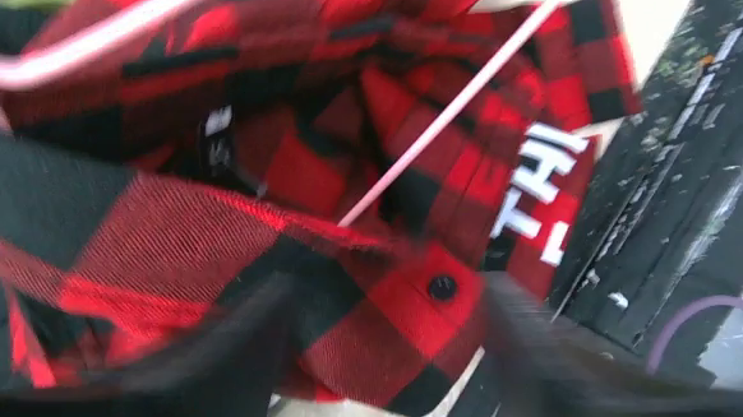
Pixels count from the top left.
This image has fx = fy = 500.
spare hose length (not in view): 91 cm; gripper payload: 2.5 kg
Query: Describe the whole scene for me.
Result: Red and black plaid cloth lies bunched up over most of the view, with a dark button and some white block letters on it. Thin pale pink rods cross over the cloth. On the right is a dark, scuffed surface with a purple curved strand near the bottom corner.
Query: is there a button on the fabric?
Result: Yes, there's a dark round button on it.
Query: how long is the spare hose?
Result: 91 cm
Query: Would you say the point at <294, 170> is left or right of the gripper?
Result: Left
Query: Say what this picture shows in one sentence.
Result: A close-up of crumpled red and black checked fabric with pale pink rods across it, next to a worn dark surface.
